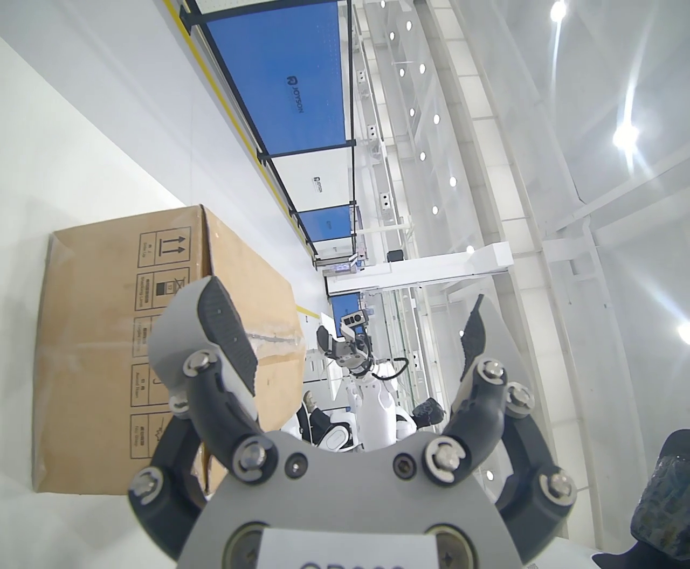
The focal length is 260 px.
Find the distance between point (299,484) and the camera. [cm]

Close to 5.8cm.

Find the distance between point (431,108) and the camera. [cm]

Close to 712.8cm.

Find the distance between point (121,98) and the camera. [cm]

Close to 106.8cm.

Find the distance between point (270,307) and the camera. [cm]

Close to 36.6cm.

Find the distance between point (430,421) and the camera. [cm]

Close to 202.5cm.

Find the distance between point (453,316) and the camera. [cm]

Close to 780.5cm.

